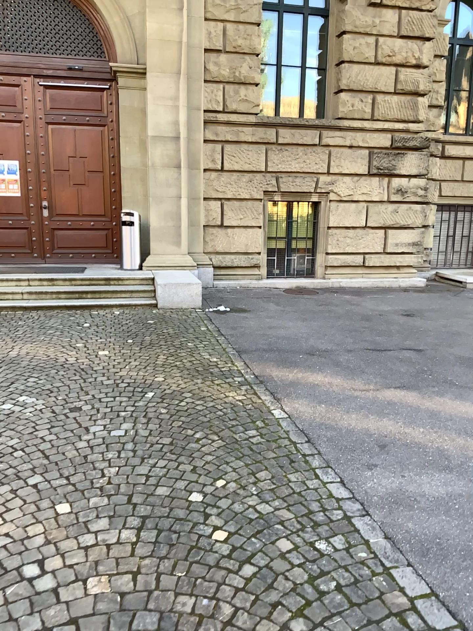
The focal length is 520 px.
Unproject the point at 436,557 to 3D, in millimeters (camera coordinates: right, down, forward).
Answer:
(954, 1182, 2492)

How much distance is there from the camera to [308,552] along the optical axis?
2510mm

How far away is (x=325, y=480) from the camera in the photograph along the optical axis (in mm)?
3154

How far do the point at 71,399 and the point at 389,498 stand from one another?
259cm

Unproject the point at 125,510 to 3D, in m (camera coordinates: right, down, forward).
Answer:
(-0.59, 1.09, 2.82)

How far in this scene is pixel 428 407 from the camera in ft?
14.0

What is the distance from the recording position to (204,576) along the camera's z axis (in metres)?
2.34

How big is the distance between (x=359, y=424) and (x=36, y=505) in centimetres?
230

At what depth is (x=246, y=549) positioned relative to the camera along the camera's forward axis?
2.52 m

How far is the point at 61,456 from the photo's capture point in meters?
3.38

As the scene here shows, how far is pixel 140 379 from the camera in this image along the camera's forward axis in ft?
15.6

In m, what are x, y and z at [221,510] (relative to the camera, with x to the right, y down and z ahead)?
(-0.07, 1.09, 2.84)

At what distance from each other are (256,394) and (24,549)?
233cm

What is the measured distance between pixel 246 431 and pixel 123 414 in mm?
974

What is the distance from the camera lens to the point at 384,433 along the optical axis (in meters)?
3.78

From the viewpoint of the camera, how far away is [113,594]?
2232 mm

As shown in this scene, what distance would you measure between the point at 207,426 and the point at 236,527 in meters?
1.22
